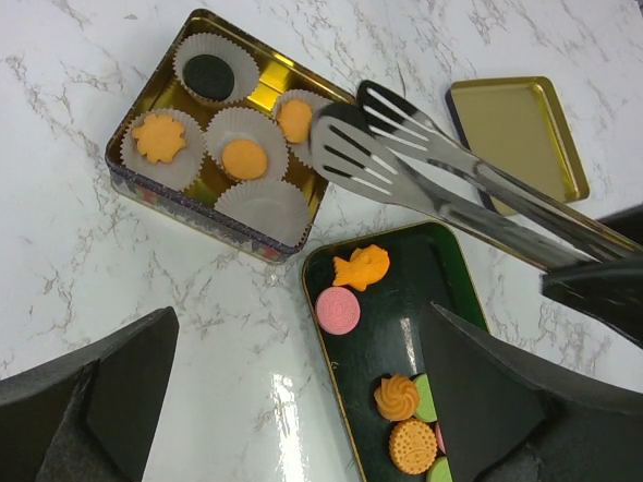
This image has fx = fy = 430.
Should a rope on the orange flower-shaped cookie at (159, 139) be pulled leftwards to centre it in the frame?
no
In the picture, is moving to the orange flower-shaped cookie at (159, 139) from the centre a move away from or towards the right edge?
away from
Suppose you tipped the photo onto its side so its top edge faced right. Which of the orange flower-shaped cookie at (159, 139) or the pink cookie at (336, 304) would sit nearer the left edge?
the pink cookie
